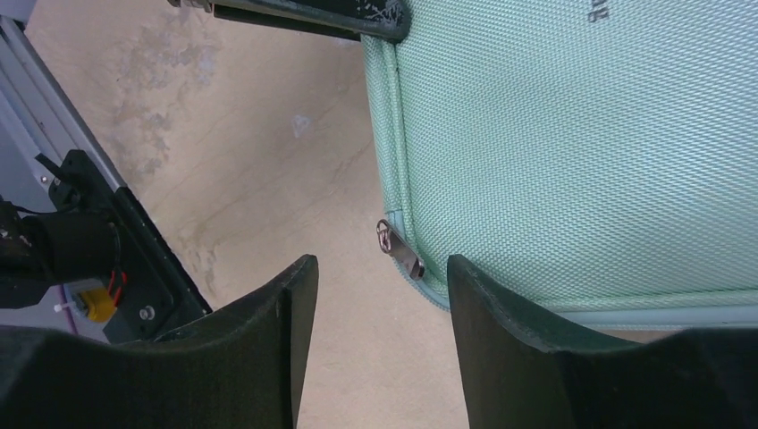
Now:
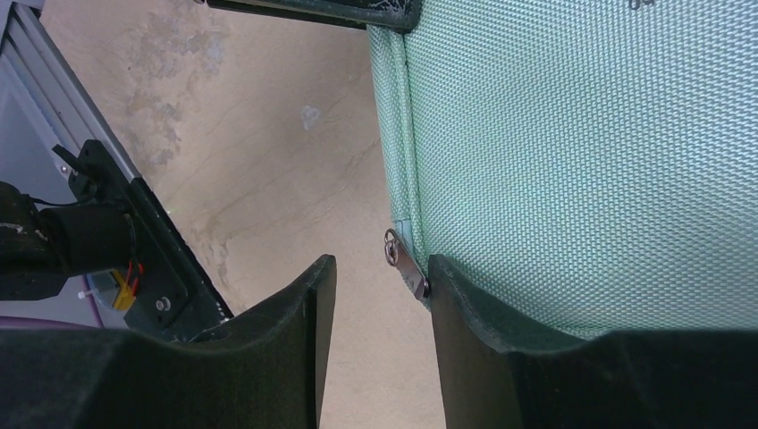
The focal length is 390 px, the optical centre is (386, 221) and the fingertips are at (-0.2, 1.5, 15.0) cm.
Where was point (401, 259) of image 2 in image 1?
[394, 245]
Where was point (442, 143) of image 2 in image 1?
[433, 141]
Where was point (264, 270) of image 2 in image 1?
[252, 275]
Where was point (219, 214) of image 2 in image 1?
[207, 220]
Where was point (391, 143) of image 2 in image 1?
[383, 141]
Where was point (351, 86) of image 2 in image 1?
[341, 96]
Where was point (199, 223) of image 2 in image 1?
[187, 231]
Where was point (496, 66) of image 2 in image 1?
[478, 70]
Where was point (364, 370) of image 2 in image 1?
[352, 370]
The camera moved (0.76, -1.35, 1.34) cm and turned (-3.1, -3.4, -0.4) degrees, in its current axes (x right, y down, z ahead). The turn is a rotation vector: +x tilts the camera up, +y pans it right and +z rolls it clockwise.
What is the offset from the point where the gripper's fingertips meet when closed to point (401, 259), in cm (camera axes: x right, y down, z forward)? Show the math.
In image 1: (394, 245)
Lens distortion: small
Without the rotation = (394, 245) rotated by (3.1, 3.4, 0.4) degrees = (417, 224)
Parallax in y = 224 - 259 = -35 px
Pixels from centre = 224 - 221 = 3 px
Depth = (focal length * move down - pixels from centre * move ahead) / parallax = (390 * (-1.35) - 3 * 1.34) / (-35) = (-526.5 - 4.02) / (-35) = -530.52 / (-35) = 15.2 cm
Right of the camera = (x - centre x) * depth / focal length = (401 - 386) * 15.2 / 390 = 0.6 cm
Down from the camera = (y - centre y) * depth / focal length = (259 - 221) * 15.2 / 390 = 1.5 cm
From the fingertips = (right, down, depth) - fingertips = (0.6, 1.5, 15.2) - (-0.2, 1.5, 15.0) = (0.8, 0.0, 0.2) cm
Between the fingers? yes
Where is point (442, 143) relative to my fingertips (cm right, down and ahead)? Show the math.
In image 1: (433, 141)
Lens distortion: small
Without the rotation = (433, 141) rotated by (3.1, 3.4, 0.4) degrees = (458, 118)
Parallax in y = 118 - 143 = -25 px
Pixels from centre = 118 - 221 = -103 px
Depth = (focal length * move down - pixels from centre * move ahead) / parallax = (390 * (-1.35) - (-103) * 1.34) / (-25) = (-526.5 - (-138.02)) / (-25) = -388.48 / (-25) = 15.5 cm
Right of the camera = (x - centre x) * depth / focal length = (442 - 386) * 15.5 / 390 = 2.2 cm
Down from the camera = (y - centre y) * depth / focal length = (143 - 221) * 15.5 / 390 = -3.1 cm
From the fingertips = (right, down, depth) - fingertips = (2.2, -3.1, 15.5) - (-0.2, 1.5, 15.0) = (2.4, -4.6, 0.5) cm
Between the fingers? no
